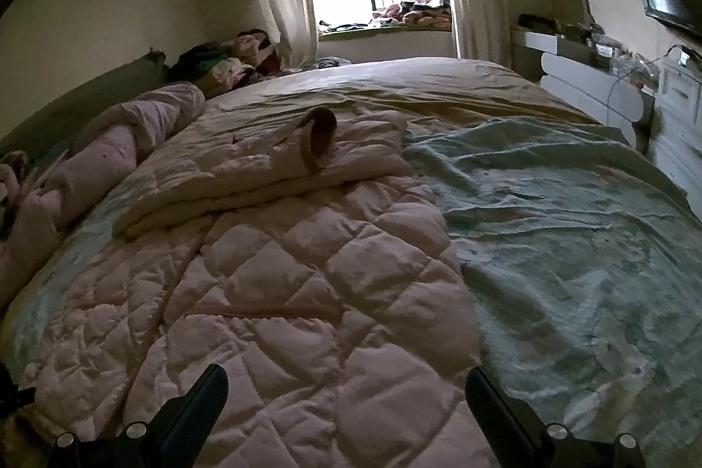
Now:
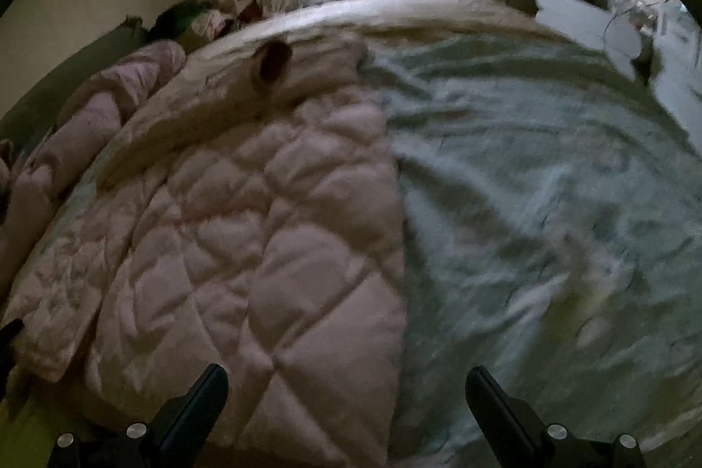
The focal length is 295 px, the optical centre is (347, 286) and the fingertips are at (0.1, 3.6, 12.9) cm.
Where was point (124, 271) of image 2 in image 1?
[159, 354]
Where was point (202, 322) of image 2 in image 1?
[285, 445]
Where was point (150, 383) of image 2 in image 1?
out of view
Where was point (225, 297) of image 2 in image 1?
[308, 418]
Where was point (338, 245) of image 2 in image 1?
[430, 371]
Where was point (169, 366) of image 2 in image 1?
out of view
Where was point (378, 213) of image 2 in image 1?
[464, 338]
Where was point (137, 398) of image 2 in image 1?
out of view
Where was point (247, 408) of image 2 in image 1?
out of view
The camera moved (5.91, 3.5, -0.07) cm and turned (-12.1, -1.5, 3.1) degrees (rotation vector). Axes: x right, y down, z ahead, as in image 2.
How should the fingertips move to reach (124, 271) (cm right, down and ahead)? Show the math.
Match in image 1: (159, 354)
Lens distortion: too large to triangulate
Depth ≈ 21.6 cm
Right of the camera ≈ -20.8 cm
Down from the camera ≈ -1.4 cm
Offset = (right, down, depth) - fingertips = (-20.8, -1.4, 21.6) - (0.1, 3.6, 12.9) = (-20.9, -5.0, 8.7) cm
Is that point where the fingertips would close? no
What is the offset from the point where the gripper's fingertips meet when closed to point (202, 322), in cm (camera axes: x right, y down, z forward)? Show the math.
Match in image 1: (285, 445)
Lens distortion: too large to triangulate
Depth ≈ 16.0 cm
Right of the camera ≈ -8.7 cm
Down from the camera ≈ 2.1 cm
Offset = (right, down, depth) - fingertips = (-8.7, 2.1, 16.0) - (0.1, 3.6, 12.9) = (-8.8, -1.5, 3.1) cm
Is that point where the fingertips would close? no
